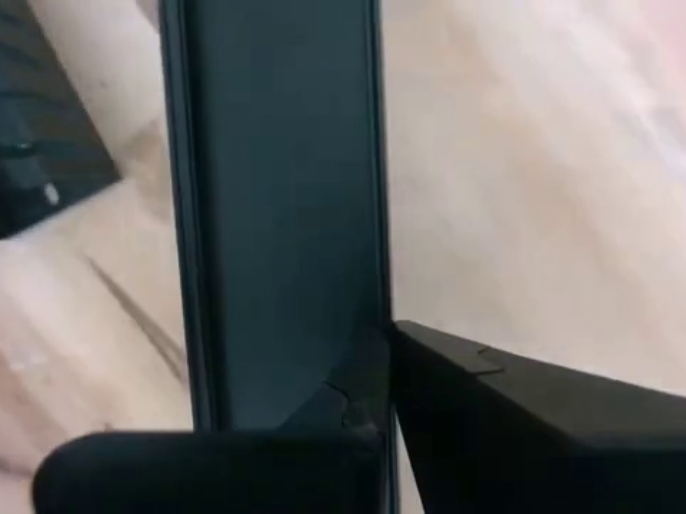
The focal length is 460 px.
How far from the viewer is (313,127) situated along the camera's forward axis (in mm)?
112

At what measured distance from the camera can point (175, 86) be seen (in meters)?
0.112

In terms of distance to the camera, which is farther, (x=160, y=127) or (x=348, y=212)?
(x=160, y=127)

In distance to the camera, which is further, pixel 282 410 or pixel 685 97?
pixel 685 97

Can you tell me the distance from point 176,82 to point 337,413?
0.092 m

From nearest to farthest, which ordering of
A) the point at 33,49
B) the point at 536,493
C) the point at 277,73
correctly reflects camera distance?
the point at 536,493, the point at 277,73, the point at 33,49

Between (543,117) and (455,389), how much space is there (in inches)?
5.17

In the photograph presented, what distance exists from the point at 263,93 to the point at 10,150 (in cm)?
11.0

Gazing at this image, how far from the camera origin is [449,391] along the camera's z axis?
6.8 cm

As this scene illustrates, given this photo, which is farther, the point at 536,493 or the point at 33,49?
the point at 33,49

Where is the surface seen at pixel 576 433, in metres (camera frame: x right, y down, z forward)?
(0.022, 0.017, 0.043)

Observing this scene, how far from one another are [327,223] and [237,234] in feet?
0.075

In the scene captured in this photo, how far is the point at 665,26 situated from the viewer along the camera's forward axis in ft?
0.523

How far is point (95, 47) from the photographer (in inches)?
6.38

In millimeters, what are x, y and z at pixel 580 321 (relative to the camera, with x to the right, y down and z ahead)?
(89, 24, 172)

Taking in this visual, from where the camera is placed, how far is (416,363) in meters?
0.081

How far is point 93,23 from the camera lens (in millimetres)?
161

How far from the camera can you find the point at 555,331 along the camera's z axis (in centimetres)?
17.3

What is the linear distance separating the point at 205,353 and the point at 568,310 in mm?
132

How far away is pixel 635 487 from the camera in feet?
0.122

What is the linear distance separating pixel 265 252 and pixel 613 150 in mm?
132

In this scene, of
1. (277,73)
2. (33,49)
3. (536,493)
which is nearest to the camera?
(536,493)

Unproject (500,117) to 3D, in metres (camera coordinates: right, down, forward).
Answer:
(0.056, -0.050, 0.164)
